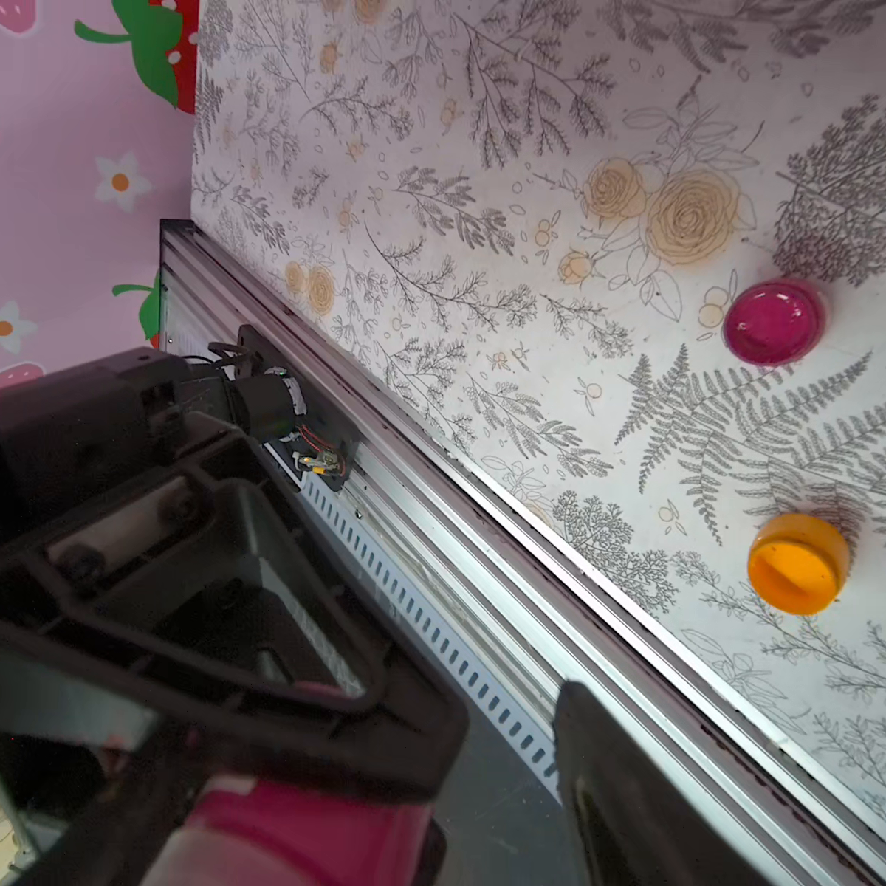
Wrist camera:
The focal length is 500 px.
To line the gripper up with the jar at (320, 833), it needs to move 0.009 meters left.
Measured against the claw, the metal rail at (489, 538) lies right.
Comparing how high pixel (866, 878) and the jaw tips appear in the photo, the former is lower.
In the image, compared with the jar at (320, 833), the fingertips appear higher.
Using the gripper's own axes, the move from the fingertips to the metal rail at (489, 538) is 0.077 meters right, 0.143 meters down and 0.240 meters forward.
